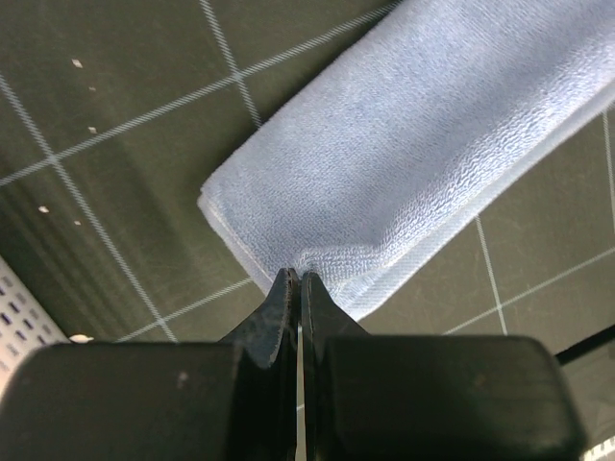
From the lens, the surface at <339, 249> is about 6.0 inches away.
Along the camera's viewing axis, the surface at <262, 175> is 6.7 inches out.
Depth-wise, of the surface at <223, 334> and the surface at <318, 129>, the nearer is the surface at <318, 129>.
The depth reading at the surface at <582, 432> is 1.2 inches.
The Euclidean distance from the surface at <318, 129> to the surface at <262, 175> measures 1.3 inches.
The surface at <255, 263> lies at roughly 6.3 inches from the camera.
